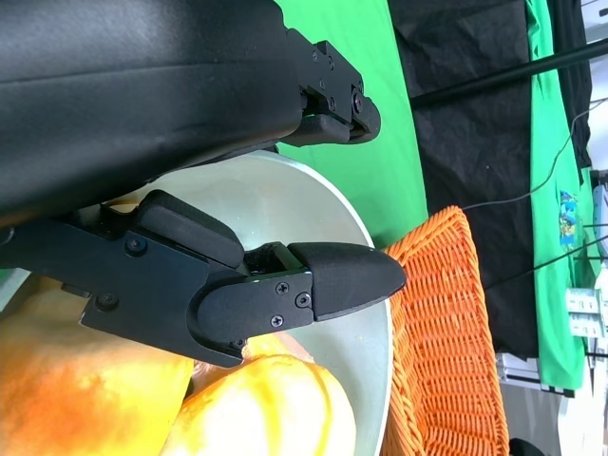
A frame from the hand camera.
Q: What is the distance between the camera and the spot at [541, 136]?
A: 28.3 in
Q: Compute the depth of the spot at [236, 313] in camera coordinates.
A: 3.7 in
Q: Let me know whether the spot at [404, 94] is farther from the camera than 9.6 in. (Y/N)
A: Y
Q: What's the depth of the spot at [356, 203] in this frame?
A: 14.6 in
